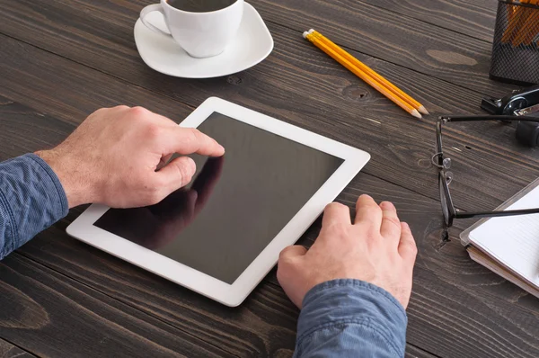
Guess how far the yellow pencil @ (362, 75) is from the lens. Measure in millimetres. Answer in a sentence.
The yellow pencil @ (362, 75) has a depth from the camera of 1089mm.
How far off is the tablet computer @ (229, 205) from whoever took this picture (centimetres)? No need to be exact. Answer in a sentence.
The tablet computer @ (229, 205) is at a depth of 95cm.
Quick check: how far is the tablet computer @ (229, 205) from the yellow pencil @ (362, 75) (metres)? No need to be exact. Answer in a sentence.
The vector from the tablet computer @ (229, 205) to the yellow pencil @ (362, 75) has a length of 0.24m.
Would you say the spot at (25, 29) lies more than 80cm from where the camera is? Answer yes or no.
Yes.
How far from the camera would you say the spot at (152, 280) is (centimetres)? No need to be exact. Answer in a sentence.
The distance between the lens and the spot at (152, 280) is 90cm.
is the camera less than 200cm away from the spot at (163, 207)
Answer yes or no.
Yes.
